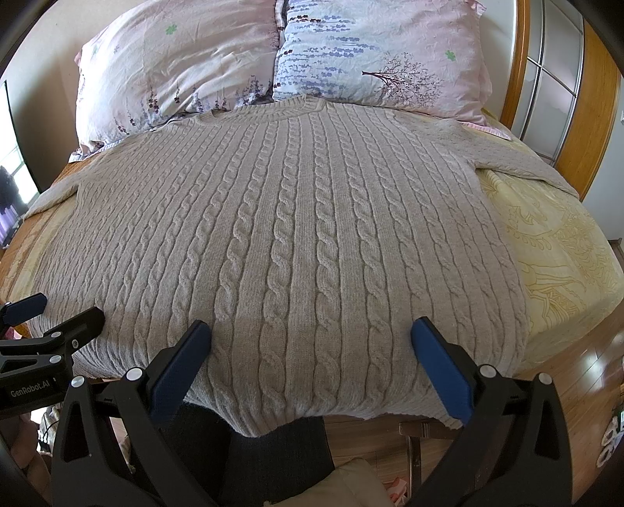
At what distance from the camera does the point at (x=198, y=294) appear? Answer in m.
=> 0.119m.
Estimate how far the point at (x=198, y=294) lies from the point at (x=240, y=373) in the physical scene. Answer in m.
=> 0.049m.
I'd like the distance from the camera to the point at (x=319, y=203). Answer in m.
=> 0.169m.
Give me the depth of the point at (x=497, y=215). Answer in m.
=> 0.154m.
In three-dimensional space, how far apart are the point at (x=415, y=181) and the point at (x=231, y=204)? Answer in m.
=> 0.155m.
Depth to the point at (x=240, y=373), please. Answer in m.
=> 0.097m.
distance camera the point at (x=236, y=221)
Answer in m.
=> 0.157m.
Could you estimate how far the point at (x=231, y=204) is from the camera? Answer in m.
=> 0.170m.
